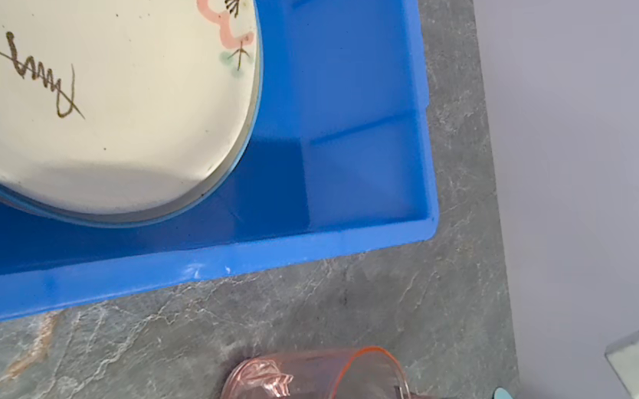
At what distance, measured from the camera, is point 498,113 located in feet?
2.349

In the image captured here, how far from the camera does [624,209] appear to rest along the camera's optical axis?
649mm

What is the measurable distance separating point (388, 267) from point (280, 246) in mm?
272

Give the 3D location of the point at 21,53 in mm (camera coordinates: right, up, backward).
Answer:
(-125, 57, -205)

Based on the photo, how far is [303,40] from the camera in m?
0.389

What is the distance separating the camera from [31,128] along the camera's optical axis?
0.201 m

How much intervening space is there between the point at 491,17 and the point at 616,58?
5.87 inches

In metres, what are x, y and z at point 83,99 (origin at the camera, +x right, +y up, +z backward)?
(-0.107, 0.042, -0.224)

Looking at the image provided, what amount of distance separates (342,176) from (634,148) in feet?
1.410

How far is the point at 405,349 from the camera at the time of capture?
488 mm

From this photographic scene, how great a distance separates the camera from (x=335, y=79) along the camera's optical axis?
37.5cm

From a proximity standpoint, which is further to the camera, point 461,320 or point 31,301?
point 461,320

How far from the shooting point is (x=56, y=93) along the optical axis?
21.4 centimetres

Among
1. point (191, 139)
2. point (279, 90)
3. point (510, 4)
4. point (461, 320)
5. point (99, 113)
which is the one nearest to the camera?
point (99, 113)

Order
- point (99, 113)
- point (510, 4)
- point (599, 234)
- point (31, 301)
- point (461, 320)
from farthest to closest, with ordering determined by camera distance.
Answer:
1. point (510, 4)
2. point (599, 234)
3. point (461, 320)
4. point (99, 113)
5. point (31, 301)

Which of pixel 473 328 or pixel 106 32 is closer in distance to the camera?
pixel 106 32

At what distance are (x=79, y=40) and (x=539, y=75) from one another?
0.600 metres

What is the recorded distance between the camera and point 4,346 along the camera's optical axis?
21.3cm

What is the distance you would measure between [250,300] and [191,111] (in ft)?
0.429

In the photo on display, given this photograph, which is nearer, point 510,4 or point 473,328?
point 473,328

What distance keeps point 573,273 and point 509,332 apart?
3.88 inches

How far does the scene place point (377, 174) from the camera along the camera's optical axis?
14.04 inches

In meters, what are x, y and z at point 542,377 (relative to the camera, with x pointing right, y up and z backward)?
(0.272, -0.212, -0.688)
